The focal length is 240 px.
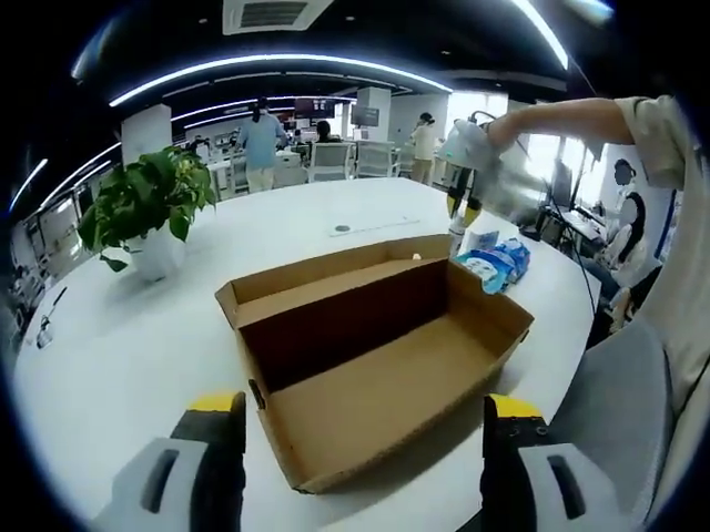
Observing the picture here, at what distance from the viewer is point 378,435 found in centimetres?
20.5

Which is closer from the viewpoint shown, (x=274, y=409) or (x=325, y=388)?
(x=274, y=409)

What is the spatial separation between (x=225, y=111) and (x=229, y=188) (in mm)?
4049

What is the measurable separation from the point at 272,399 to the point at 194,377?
121 mm

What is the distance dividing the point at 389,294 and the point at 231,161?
2.914 metres

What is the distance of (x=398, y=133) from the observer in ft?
15.972

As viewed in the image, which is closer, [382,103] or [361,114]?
[361,114]

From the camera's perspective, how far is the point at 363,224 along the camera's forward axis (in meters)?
0.625

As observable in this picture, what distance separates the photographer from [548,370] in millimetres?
263

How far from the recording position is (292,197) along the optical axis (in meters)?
0.823

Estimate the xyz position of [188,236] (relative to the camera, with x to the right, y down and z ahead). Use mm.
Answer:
(-551, -161, 559)

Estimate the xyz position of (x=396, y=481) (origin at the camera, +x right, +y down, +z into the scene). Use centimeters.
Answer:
(3.0, 18.5, 16.6)

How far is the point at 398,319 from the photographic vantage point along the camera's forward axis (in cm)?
31.7

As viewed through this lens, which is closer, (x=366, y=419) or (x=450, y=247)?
(x=366, y=419)

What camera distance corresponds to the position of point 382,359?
0.929 feet

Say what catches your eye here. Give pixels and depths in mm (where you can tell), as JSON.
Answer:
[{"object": "plant", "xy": [151, 204]}, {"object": "box", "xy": [376, 367], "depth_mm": 274}, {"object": "white table", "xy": [122, 355]}]

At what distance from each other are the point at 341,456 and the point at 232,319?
17.3 cm

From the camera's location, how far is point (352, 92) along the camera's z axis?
4571 mm
